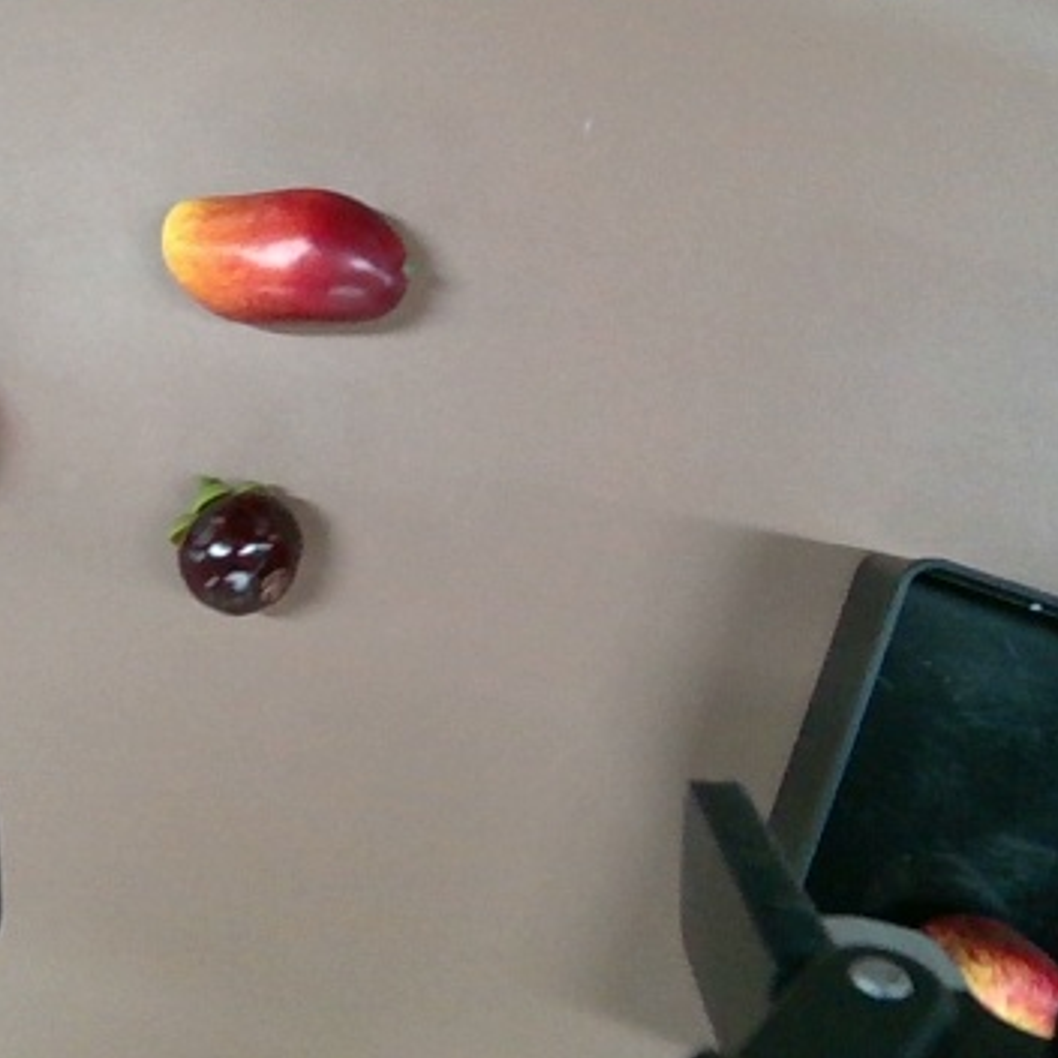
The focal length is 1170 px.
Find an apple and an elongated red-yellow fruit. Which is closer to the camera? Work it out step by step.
Apple: pixel (1014, 975), depth ≈ 48.1 cm
Elongated red-yellow fruit: pixel (293, 253), depth ≈ 53.1 cm
Comparison: 48.1 < 53.1
Answer: apple
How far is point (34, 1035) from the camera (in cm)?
61.6
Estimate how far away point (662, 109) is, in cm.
56.3
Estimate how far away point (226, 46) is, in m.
0.596
